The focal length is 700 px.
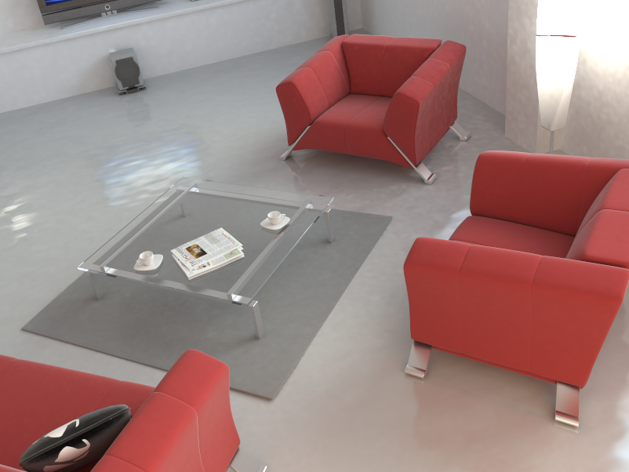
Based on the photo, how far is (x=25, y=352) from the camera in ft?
12.8

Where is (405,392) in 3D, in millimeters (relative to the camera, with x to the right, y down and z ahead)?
(430, 742, 3332)

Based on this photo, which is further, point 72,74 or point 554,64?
point 72,74

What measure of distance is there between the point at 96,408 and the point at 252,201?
1841 mm

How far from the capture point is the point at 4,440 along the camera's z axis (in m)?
2.87

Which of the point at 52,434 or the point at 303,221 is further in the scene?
the point at 303,221

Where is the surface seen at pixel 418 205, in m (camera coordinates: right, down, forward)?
(0.70, -0.21, 4.71)

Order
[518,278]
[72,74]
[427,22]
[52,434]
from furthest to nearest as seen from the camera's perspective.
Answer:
[72,74] → [427,22] → [518,278] → [52,434]

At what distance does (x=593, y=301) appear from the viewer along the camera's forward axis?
8.95ft

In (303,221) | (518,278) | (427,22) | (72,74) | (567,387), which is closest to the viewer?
(518,278)

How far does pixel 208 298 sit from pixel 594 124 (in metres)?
2.83

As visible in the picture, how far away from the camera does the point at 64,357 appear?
151 inches

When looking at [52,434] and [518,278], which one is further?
[518,278]

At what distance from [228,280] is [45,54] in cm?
455

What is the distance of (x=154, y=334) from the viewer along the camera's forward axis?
153 inches

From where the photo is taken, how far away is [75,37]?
704cm

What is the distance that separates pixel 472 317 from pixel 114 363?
1.91 m

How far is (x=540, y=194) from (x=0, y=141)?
5.14 metres

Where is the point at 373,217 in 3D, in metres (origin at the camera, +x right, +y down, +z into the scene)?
(0.39, -0.12, 4.63)

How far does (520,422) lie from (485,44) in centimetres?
353

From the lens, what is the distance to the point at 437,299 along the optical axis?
3185 mm

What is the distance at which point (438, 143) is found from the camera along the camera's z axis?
17.8 feet

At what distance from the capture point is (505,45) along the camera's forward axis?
539cm
